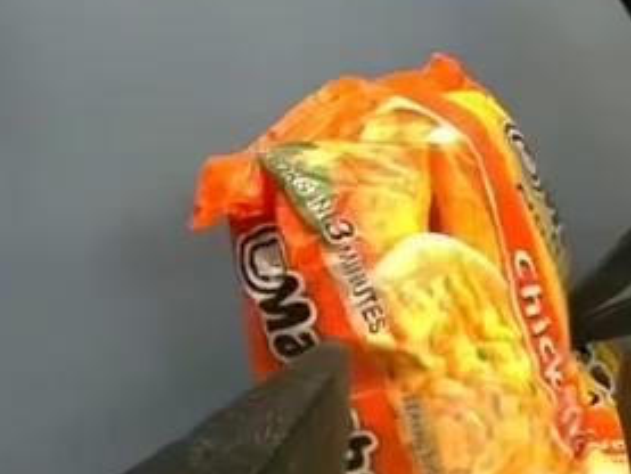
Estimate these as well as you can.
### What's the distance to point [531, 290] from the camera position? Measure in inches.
I'd say 6.2 inches.

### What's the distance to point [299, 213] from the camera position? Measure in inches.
I'd say 5.6 inches.

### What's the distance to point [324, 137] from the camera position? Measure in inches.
I'd say 6.2 inches.

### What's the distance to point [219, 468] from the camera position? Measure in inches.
I'd say 2.7 inches.

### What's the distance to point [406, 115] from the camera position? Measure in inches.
I'd say 6.4 inches.

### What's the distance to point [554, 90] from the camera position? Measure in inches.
I'd say 9.9 inches.

